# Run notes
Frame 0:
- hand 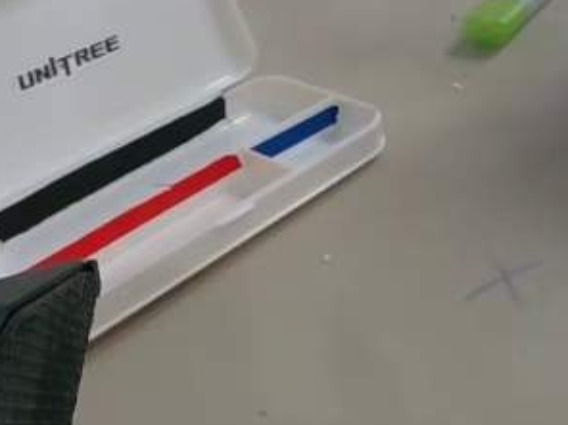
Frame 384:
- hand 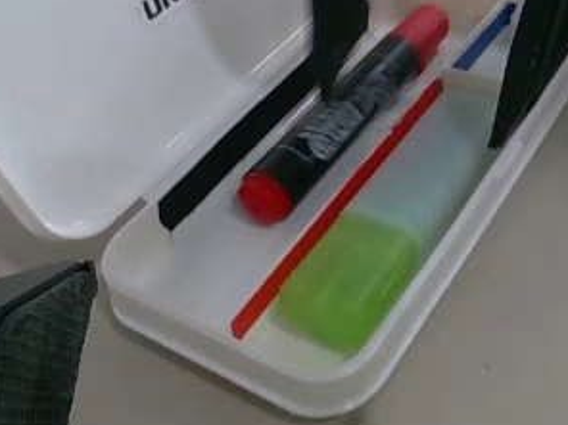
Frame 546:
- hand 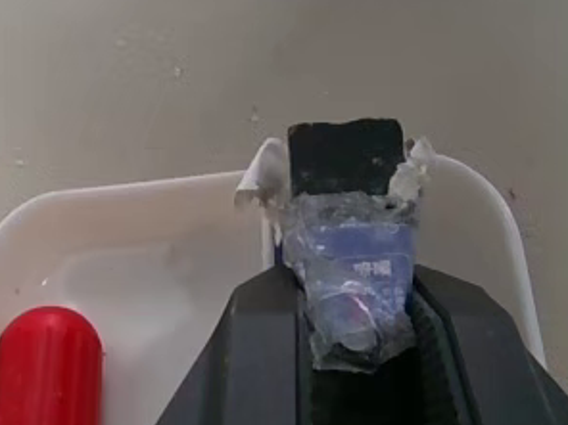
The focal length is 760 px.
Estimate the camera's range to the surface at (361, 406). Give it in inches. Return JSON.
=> {"estimate_in": 3.3}
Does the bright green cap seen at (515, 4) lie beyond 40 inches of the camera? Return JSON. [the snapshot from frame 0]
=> {"estimate": false}
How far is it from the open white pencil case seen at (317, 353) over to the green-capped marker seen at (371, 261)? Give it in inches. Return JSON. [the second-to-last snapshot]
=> {"estimate_in": 1.2}
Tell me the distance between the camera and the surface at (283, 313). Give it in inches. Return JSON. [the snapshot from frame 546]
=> {"estimate_in": 3.0}
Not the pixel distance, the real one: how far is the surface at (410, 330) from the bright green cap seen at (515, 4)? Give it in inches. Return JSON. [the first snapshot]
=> {"estimate_in": 9.8}
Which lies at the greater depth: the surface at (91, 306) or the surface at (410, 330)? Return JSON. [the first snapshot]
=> {"estimate": "surface at (410, 330)"}
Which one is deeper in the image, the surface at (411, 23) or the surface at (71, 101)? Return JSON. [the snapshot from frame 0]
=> {"estimate": "surface at (411, 23)"}
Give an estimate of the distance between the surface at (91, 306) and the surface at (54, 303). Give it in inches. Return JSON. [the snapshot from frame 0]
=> {"estimate_in": 0.6}
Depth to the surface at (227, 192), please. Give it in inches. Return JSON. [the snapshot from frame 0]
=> {"estimate_in": 12.7}
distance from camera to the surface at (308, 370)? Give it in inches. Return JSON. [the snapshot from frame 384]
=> {"estimate_in": 7.9}
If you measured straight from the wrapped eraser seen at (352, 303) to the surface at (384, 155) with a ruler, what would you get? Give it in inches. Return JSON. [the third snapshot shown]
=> {"estimate_in": 1.0}
